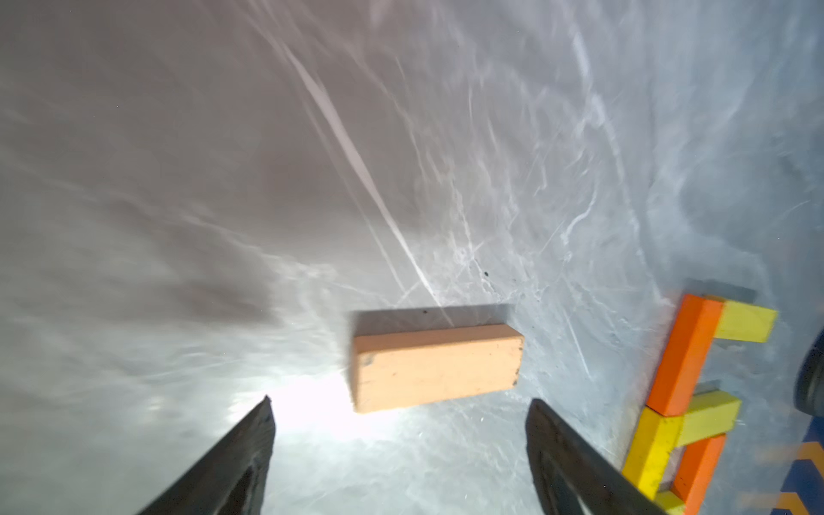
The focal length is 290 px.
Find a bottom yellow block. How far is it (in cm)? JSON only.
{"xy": [656, 433], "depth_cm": 22.4}
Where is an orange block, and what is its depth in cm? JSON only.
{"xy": [691, 337], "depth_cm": 21.4}
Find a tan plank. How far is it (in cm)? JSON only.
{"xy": [410, 369], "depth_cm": 13.1}
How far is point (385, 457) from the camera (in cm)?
15.4
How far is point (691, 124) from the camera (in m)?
0.188
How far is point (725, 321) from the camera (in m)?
0.225
